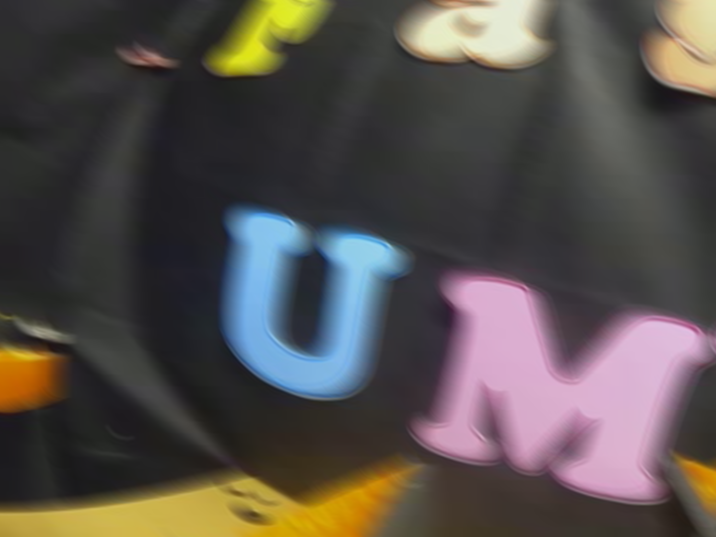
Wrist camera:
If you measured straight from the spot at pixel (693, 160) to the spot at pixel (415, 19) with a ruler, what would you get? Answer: I'd say 0.510 m.
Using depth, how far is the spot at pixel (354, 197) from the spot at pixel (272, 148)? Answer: Somewhere around 0.174 m.
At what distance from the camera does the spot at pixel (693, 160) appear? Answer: 0.459 m or so.
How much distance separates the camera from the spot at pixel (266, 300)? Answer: Close to 0.737 m.
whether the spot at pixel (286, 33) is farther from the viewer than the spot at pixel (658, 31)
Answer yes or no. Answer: Yes.
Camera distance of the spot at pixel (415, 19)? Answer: Somewhere near 0.680 m.
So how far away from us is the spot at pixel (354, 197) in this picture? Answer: 0.689 m.
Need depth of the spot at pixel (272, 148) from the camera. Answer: Its depth is about 0.730 m.
